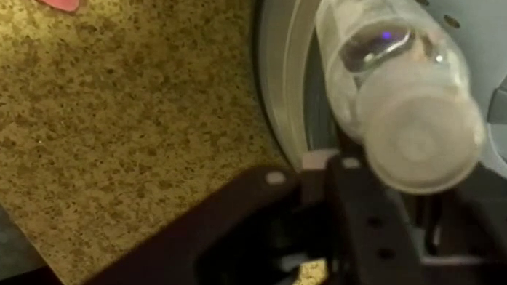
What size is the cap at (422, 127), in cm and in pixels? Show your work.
Real size ≈ 2.9 cm
Opposite edges: (410, 63), (435, 192)
Size in pixels = √((435 - 410)² + (192 - 63)²) = 131 px
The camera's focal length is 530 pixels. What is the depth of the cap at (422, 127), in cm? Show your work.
Distance from the camera = focal length · real size / size in pixels = 530 · 2.9 / 131 = 11.7 cm
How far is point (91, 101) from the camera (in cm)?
29.8
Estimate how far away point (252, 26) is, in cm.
27.5
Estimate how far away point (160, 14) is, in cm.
27.9
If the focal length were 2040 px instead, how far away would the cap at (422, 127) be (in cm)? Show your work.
Distance from the camera = focal length · real size / size in pixels = 2040 · 2.9 / 131 = 45.2 cm
